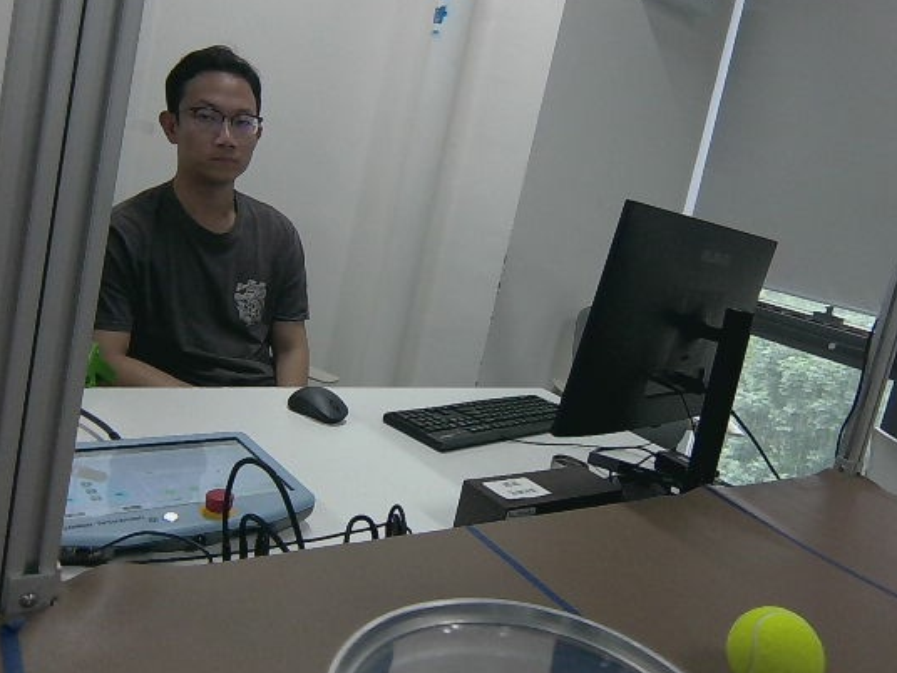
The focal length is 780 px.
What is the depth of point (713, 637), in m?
0.655
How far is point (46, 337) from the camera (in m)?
0.466
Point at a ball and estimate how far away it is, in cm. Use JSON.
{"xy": [777, 658], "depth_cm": 56.0}
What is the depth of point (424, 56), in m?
2.733
